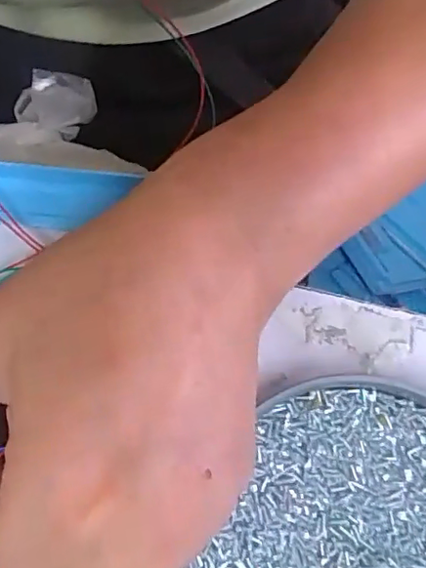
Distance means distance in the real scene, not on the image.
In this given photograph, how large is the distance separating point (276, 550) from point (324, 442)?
0.148 ft

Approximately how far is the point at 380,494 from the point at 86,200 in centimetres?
16.4

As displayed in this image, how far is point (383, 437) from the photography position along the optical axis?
0.24 meters

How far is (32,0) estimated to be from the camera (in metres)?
0.23

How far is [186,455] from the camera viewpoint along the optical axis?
139mm

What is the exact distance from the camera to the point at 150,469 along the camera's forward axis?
132mm

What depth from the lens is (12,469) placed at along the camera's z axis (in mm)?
128

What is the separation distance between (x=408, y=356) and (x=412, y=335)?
0.01 meters

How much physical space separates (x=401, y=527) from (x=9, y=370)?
0.17 m

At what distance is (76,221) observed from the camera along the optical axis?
216 millimetres

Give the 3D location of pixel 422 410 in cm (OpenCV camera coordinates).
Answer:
(8.0, 4.9, 24.6)

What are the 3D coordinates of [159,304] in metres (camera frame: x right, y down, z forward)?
(-0.015, 0.004, 0.141)

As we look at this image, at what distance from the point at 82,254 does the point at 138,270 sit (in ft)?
0.05

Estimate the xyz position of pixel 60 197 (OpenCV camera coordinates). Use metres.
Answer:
(-0.063, -0.035, 0.216)

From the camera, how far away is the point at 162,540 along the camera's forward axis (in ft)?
0.44

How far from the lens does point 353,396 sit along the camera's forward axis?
243 millimetres

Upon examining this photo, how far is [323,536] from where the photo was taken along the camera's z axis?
236 mm

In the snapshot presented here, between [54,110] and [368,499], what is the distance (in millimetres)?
206
